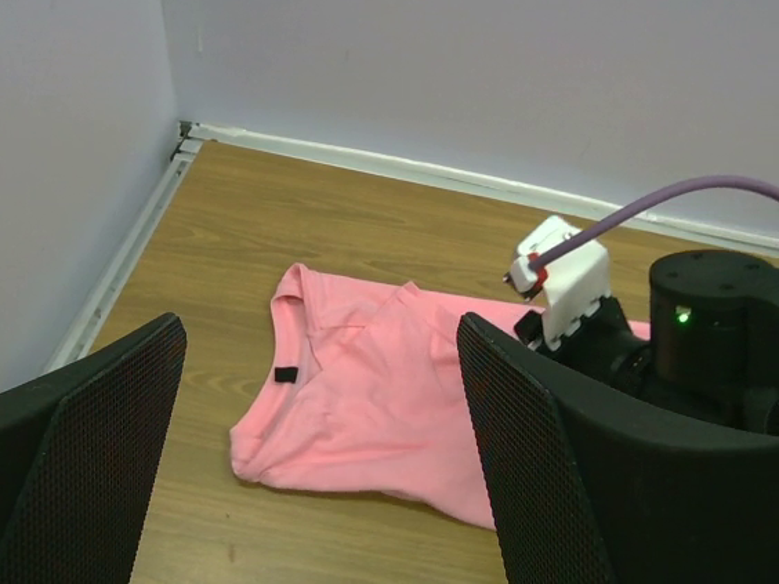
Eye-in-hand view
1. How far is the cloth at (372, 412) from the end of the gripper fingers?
34.1 cm
